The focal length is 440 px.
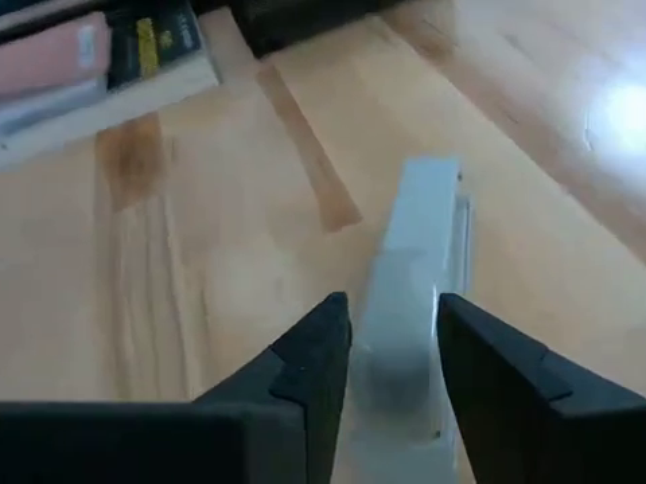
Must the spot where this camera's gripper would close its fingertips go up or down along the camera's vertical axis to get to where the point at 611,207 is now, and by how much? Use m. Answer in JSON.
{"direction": "up", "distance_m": 0.034}

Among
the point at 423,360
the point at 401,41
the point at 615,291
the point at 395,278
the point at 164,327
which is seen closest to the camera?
the point at 423,360

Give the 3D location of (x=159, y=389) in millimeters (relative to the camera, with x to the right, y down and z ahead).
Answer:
(-67, 61, 188)

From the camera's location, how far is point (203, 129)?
0.30 meters

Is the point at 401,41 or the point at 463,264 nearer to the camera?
the point at 463,264

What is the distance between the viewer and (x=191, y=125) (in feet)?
1.00

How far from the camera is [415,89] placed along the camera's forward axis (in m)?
0.28

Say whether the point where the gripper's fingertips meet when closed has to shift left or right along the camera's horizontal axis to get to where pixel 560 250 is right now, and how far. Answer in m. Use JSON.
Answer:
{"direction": "right", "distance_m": 0.083}

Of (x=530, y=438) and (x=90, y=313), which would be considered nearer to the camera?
(x=530, y=438)

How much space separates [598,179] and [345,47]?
0.676 ft

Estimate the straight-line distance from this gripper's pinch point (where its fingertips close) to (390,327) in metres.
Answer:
0.02

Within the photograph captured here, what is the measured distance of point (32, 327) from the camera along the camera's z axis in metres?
0.23

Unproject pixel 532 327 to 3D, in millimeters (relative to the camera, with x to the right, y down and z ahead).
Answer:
(82, 34, 165)

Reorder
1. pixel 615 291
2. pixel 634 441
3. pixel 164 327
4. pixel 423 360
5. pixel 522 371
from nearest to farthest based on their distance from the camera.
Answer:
pixel 634 441
pixel 522 371
pixel 423 360
pixel 615 291
pixel 164 327

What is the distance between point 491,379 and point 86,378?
0.19 meters

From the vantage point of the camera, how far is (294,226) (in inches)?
8.91

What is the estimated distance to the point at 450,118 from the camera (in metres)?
0.25

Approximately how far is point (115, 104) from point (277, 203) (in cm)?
16.8

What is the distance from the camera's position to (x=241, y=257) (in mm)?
223

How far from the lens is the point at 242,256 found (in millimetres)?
223

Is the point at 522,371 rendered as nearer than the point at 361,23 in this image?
Yes

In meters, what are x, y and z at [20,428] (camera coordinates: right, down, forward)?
(-0.024, 0.015, 0.036)

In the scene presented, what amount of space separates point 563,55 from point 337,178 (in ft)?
0.55

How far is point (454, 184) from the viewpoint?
0.18m

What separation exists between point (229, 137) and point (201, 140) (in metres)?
0.02

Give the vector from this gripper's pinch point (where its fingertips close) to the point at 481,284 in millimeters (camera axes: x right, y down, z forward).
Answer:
(47, 0, 73)

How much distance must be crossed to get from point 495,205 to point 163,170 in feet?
0.65
